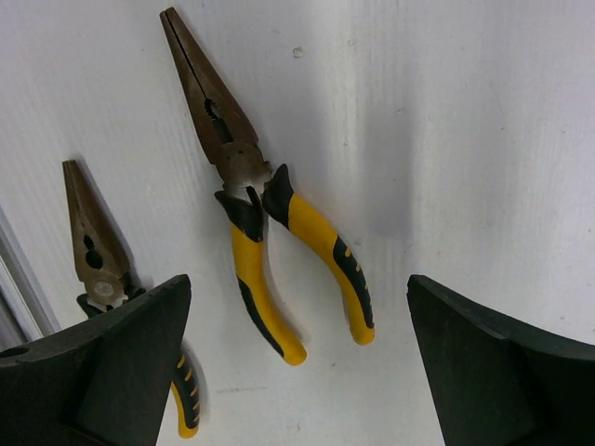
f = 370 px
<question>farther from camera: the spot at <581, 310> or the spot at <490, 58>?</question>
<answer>The spot at <581, 310>.</answer>
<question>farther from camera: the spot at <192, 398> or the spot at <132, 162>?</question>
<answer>The spot at <192, 398>.</answer>
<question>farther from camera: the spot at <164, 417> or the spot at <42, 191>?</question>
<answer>The spot at <164, 417>.</answer>
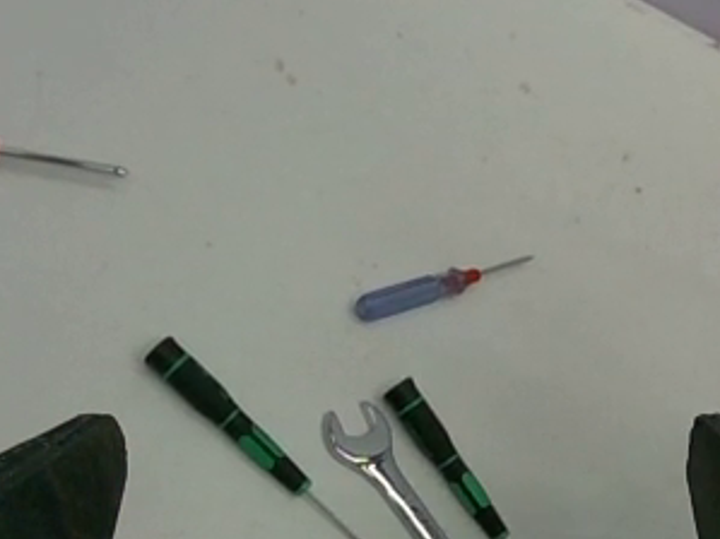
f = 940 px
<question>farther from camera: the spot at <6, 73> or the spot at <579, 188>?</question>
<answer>The spot at <579, 188>.</answer>
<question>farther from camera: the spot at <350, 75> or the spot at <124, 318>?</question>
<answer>The spot at <350, 75>.</answer>
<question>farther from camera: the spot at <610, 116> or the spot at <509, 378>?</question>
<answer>The spot at <610, 116>.</answer>
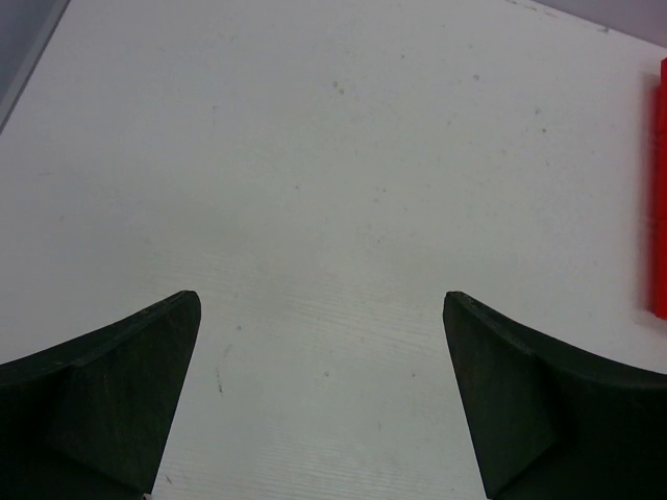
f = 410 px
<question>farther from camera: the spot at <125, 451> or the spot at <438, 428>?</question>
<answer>The spot at <438, 428>.</answer>
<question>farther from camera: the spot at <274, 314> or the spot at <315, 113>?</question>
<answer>The spot at <315, 113>.</answer>
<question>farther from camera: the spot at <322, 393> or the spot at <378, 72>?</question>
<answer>The spot at <378, 72>.</answer>
